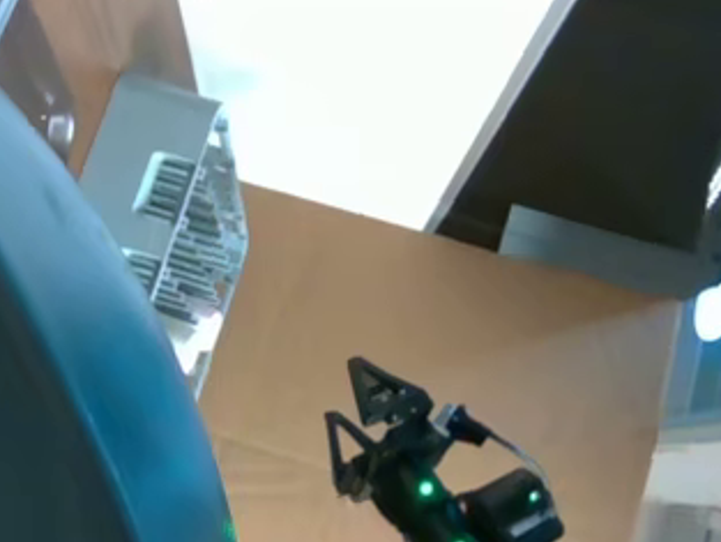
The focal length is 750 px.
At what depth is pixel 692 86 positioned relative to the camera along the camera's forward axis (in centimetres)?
202.7

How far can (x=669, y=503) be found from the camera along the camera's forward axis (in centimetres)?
342.7

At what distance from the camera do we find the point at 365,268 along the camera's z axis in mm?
1282

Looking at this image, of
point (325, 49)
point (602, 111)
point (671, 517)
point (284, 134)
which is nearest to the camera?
point (325, 49)

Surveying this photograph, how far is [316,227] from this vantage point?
4.248 ft

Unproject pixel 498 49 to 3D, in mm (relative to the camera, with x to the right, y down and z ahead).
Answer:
(148, -246, 898)

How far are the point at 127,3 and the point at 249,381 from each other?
690mm

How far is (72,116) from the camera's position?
60.7 centimetres

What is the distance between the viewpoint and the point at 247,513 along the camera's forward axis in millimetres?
1143

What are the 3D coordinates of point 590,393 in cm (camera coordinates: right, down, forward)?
(35.2, 19.4, 125.1)

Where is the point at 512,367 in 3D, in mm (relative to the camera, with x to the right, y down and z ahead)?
(234, 156, 1252)

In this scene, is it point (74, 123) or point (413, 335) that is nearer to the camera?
point (74, 123)

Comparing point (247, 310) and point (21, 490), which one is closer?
point (21, 490)

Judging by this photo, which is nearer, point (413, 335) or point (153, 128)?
point (153, 128)

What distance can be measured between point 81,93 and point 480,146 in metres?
0.631

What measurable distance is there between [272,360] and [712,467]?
101.01 inches

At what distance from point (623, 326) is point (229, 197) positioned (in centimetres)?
68.7

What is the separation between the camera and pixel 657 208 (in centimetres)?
225.1

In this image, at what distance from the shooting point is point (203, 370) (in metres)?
1.130

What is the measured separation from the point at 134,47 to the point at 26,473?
2.238ft

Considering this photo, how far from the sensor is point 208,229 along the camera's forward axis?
1012mm

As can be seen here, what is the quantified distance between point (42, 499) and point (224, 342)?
1138mm

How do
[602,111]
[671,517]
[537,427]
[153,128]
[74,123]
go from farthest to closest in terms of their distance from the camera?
1. [671,517]
2. [602,111]
3. [537,427]
4. [153,128]
5. [74,123]
